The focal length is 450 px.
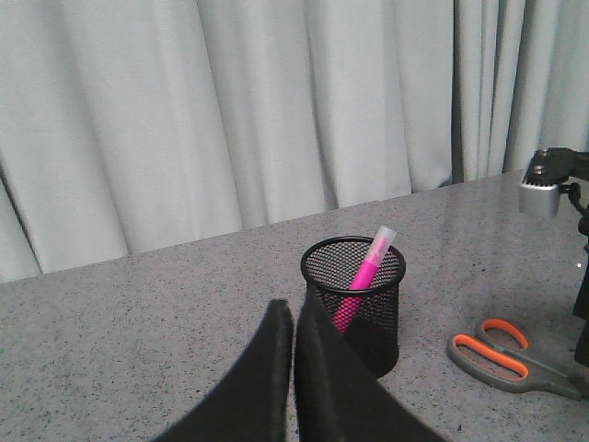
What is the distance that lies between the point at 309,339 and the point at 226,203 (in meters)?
0.556

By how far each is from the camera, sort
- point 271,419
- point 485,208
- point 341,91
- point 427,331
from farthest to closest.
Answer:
1. point 485,208
2. point 341,91
3. point 427,331
4. point 271,419

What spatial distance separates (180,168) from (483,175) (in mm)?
520

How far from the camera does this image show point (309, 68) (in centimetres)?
62.9

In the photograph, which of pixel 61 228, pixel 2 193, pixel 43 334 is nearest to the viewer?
pixel 43 334

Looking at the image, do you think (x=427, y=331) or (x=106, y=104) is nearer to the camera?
(x=427, y=331)

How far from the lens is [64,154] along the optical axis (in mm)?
535

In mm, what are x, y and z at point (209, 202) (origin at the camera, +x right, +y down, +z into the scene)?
(-118, -1, 621)

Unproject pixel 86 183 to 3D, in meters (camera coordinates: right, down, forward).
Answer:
(-0.256, -0.023, 0.561)

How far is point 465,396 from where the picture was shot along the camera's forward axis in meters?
0.376

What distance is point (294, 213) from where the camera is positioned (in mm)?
689

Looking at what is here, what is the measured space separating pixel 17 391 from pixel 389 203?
53.1 centimetres

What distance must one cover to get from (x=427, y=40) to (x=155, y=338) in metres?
0.558

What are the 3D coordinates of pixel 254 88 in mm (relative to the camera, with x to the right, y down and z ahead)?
(-53, -149, 595)

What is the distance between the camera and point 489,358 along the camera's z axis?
410 mm

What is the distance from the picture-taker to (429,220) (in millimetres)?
658

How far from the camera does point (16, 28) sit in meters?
0.468

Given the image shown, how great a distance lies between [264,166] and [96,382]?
13.46 inches

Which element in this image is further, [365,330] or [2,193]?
[2,193]

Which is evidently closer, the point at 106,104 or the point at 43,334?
the point at 43,334

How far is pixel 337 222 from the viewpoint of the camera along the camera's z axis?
0.673 meters

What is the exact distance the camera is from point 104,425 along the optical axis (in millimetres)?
371

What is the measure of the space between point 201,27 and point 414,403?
0.458m
